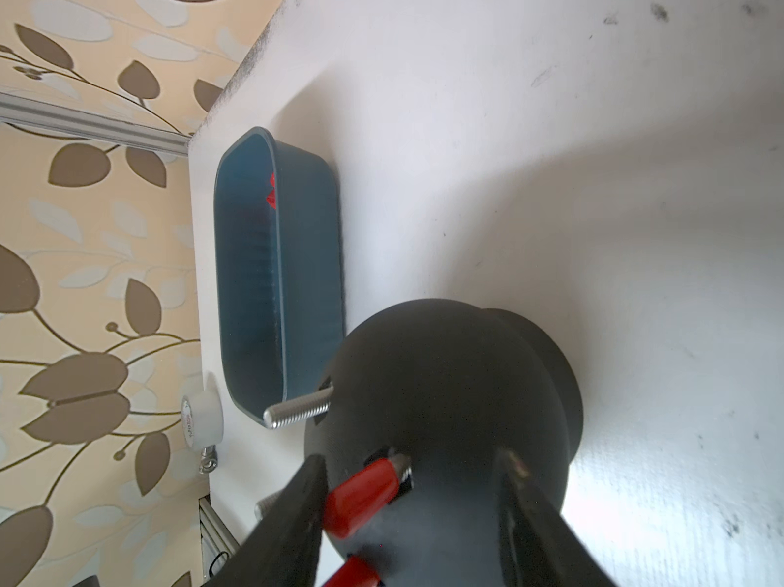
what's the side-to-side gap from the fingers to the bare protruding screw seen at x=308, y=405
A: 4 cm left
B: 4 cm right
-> A
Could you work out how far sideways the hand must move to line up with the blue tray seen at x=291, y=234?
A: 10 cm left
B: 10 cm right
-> A
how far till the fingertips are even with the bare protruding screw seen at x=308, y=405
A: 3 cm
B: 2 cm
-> A
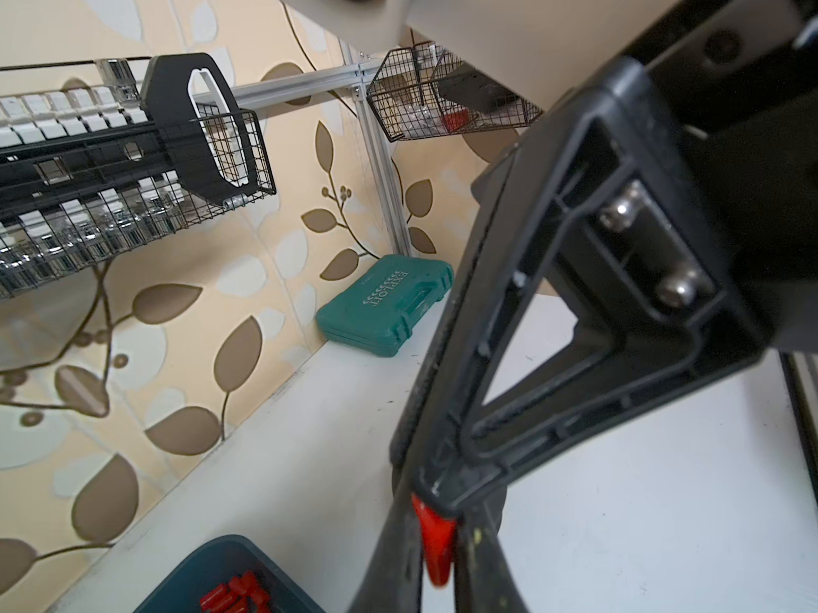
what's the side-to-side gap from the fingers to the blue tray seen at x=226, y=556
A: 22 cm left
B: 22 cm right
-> A
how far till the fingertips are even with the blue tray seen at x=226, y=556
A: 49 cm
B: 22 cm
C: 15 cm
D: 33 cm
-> C
